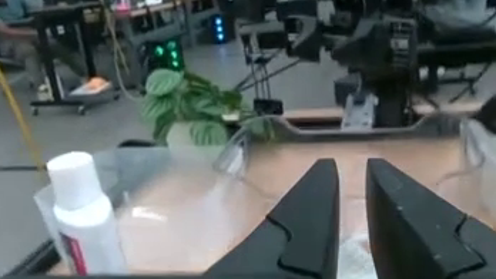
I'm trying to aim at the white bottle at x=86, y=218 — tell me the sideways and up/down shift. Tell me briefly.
14.2 centimetres left and 11.1 centimetres down to line up with the white bottle at x=86, y=218.
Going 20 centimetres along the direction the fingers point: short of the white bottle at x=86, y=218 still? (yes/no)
no
